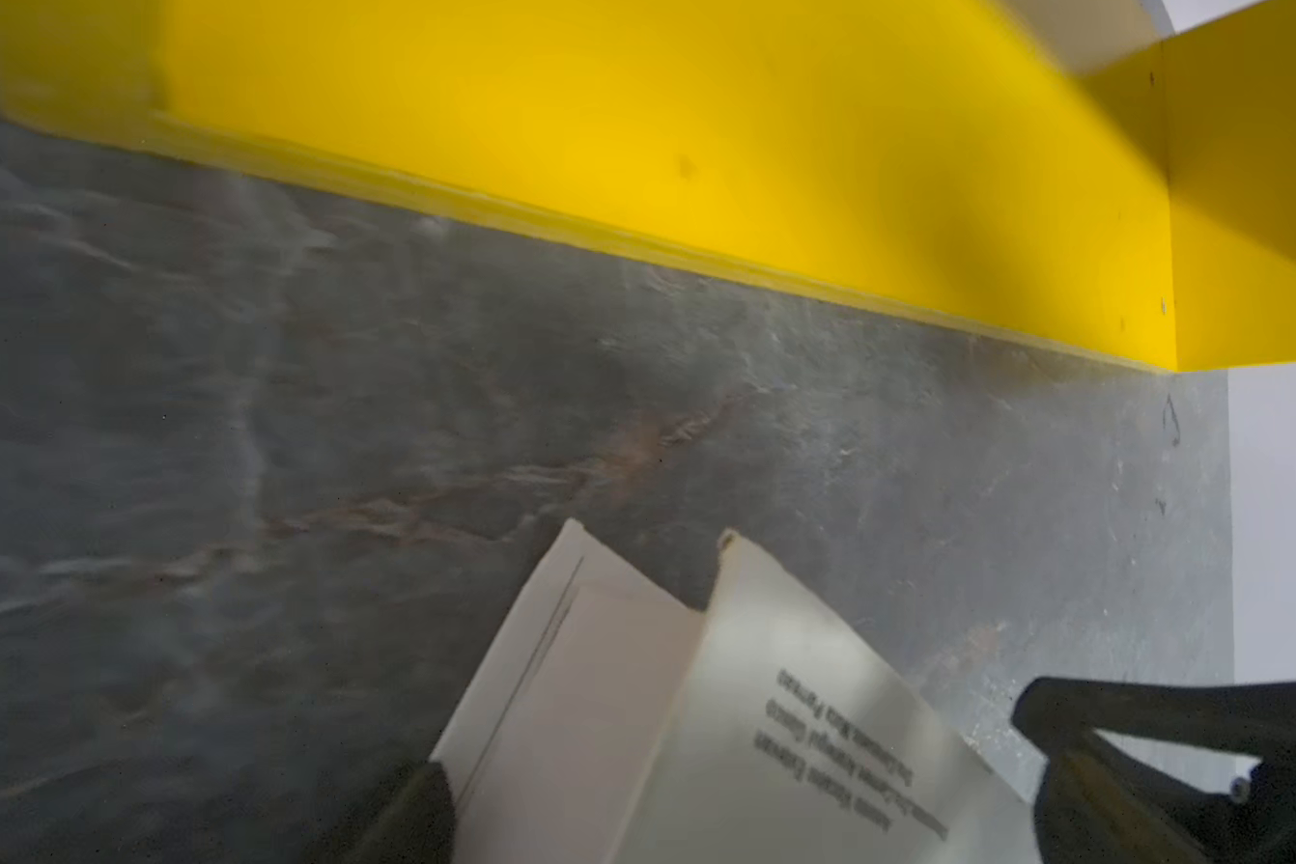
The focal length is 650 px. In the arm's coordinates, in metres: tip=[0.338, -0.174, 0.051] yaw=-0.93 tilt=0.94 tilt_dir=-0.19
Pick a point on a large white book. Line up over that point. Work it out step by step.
Large white book: pixel (741, 839)
Going straight down, the gripper lands at: (724, 806)
Gap right in the image: about -0.004 m
Gap up in the image: about -0.001 m
Image right, in the arm's axes = (cos(yaw), sin(yaw)) = (cos(-0.93), sin(-0.93)) = (0.598, -0.802)
Image up, in the arm's axes = (-sin(yaw), cos(yaw)) = (0.802, 0.598)
Move = gap right * image right + gap up * image up = -0.004 * (0.598, -0.802) + (-0.001) * (0.802, 0.598) = (-0.003, 0.003) m
Goal = tip + move = (0.338, -0.174) + (-0.003, 0.003) = (0.335, -0.171) m
Length of the move = sqrt((-0.003)^2 + 0.003^2) = 0.004 m
Lined up before the move (within 0.02 m)? 0.004 < 0.02, so yes
